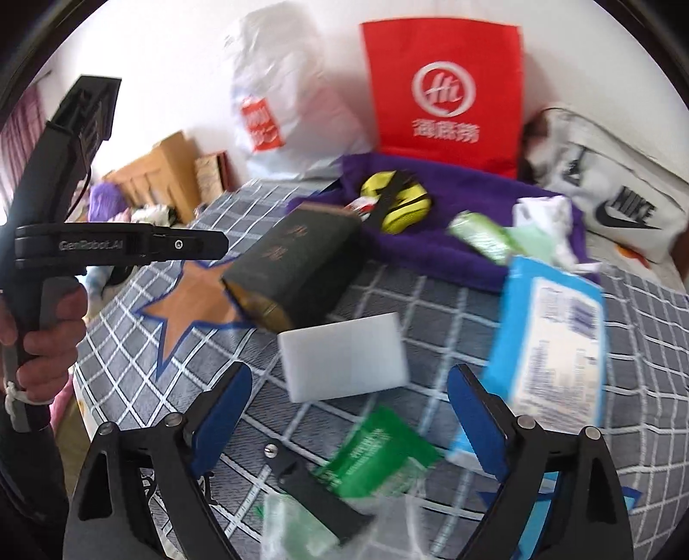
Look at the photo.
Does the white sponge block surpass 1.3 inches in width? Yes or no?

yes

Depth of the green packet near (383, 458) from the viewer? A rough figure will do.

around 6 inches

distance the red paper bag near (446, 78) and the white sponge block near (357, 356)
A rough figure will do.

around 14 inches

Determine whether the red paper bag near (446, 78) or the plastic bag near (293, 125) is closer to the camera.

the red paper bag

Distance from the green packet near (383, 458) to the plastic bag near (293, 125)? A rough figure will do.

around 16 inches

Roughly how long would you say the white sponge block is? A rough figure will do.

around 3 inches

